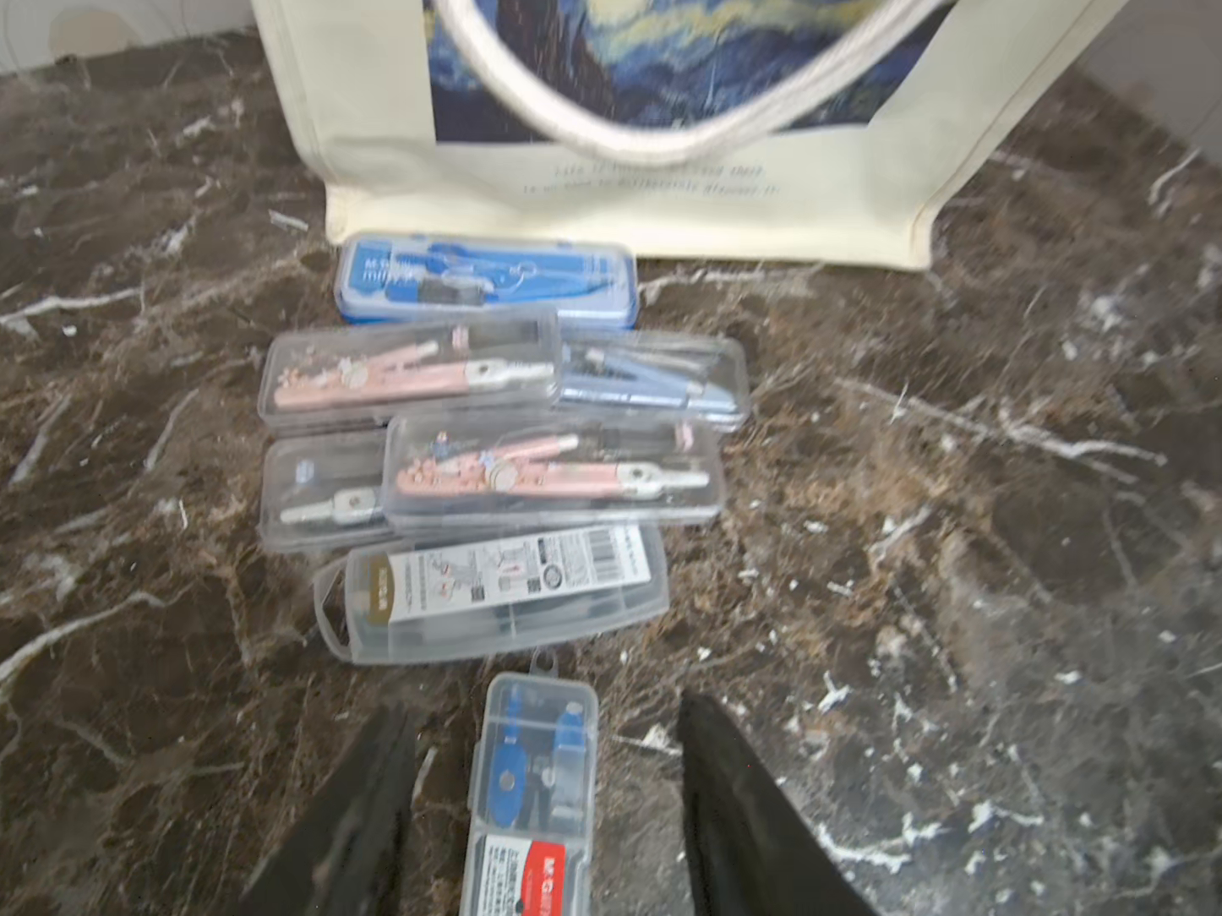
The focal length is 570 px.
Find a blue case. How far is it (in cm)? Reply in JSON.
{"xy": [400, 276], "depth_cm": 29.6}
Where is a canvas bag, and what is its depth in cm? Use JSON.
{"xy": [660, 5], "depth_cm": 23.5}
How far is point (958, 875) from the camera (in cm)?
20.5
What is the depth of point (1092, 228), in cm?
37.7
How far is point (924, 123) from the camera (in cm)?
29.3
